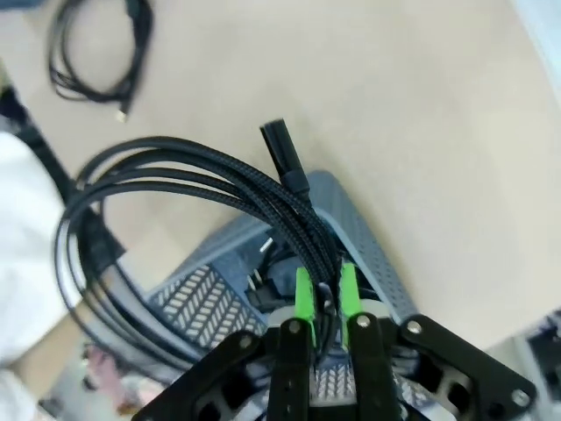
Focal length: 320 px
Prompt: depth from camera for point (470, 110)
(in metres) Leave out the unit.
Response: 0.277

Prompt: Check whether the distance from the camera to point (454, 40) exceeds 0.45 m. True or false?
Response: false

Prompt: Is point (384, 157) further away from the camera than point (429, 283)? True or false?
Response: false

